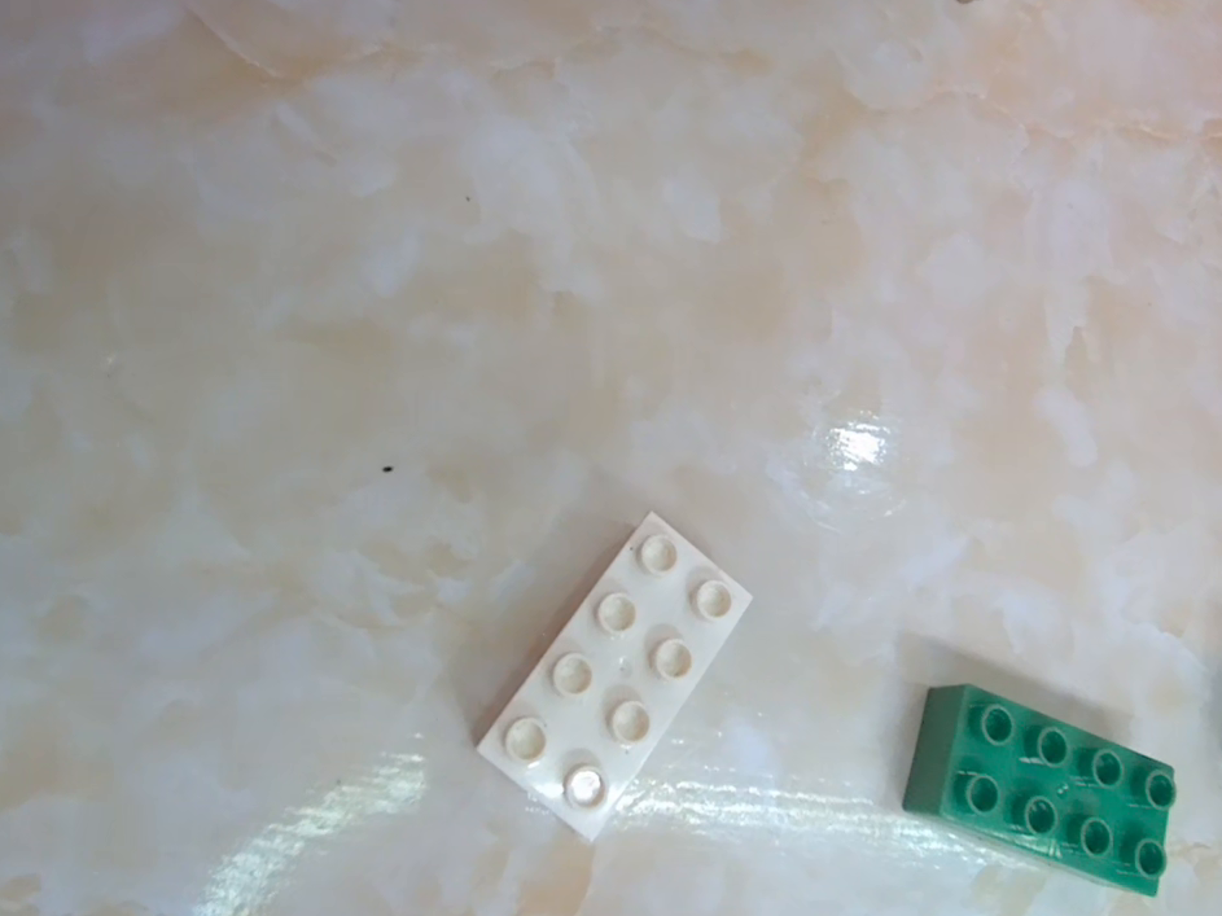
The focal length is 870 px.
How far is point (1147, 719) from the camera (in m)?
0.251
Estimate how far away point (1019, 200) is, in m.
0.278
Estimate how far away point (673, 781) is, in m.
0.214
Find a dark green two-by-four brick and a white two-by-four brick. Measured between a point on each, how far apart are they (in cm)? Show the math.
Dark green two-by-four brick: at (1016, 775), depth ~ 21.7 cm
White two-by-four brick: at (585, 721), depth ~ 19.2 cm
Difference in the image plane ~ 10.5 cm
Depth difference = 21.7 - 19.2 = 2.5 cm
Distance = sqrt(difference in the image plane**2 + depth difference**2) = sqrt(10.5**2 + 2.5**2) = 10.8 cm
